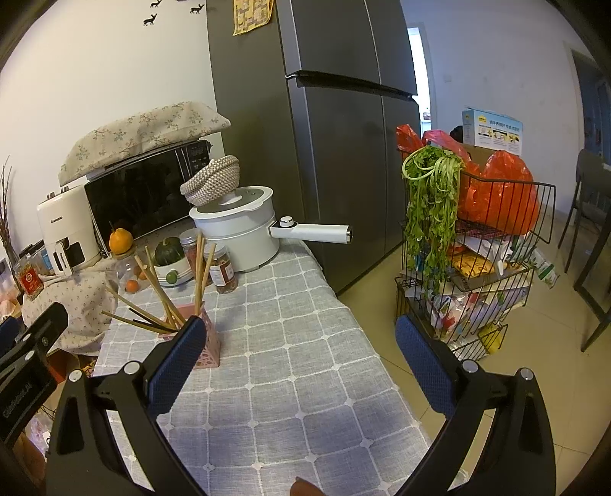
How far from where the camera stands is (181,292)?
0.57 m

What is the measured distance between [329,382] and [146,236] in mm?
706

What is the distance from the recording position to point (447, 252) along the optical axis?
0.36 metres

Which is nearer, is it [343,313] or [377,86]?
[343,313]

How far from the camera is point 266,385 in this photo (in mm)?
330

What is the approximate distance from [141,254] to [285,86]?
0.68m

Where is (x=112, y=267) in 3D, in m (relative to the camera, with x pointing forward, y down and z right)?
(0.618, 0.051, -0.651)

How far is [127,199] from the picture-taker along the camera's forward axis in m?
0.58

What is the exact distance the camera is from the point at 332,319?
0.44 m

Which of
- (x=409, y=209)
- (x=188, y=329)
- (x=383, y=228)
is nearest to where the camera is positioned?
(x=188, y=329)

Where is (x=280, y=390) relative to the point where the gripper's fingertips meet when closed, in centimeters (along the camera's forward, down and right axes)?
(19.2, 17.9, -3.3)

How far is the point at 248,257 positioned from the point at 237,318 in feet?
0.57

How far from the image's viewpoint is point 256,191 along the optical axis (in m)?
0.65

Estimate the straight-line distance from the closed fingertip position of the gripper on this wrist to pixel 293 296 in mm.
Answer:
394

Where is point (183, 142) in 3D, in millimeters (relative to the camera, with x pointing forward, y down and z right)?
(641, -360, -385)

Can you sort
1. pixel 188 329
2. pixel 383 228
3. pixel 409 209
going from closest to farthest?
pixel 188 329 → pixel 409 209 → pixel 383 228

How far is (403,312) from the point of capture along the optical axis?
2.102 ft

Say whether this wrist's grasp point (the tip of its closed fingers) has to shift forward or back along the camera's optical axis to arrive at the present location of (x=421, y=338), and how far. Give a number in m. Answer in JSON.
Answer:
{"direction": "back", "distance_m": 0.046}

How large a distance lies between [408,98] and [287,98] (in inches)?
28.75

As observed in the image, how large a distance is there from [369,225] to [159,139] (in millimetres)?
836

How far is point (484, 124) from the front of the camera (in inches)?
23.82

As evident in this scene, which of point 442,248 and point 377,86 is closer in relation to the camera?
point 442,248

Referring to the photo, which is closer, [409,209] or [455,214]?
[455,214]

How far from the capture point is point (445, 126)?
77.55 inches

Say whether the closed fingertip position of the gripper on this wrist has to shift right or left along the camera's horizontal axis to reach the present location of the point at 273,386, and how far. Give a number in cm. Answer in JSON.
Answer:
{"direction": "left", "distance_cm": 4.5}

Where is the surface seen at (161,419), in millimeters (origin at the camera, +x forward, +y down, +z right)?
(264, 278, -232)

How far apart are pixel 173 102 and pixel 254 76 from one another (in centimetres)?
45.8
